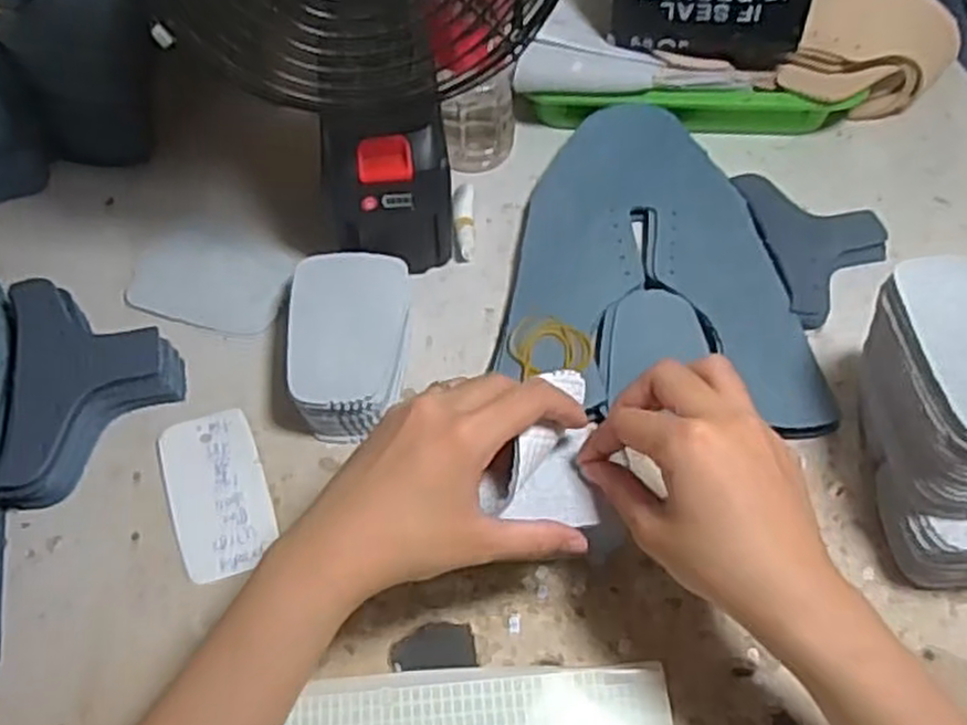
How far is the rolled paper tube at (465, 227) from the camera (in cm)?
55.8
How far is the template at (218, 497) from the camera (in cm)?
46.2
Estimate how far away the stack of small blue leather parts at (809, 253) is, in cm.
53.5
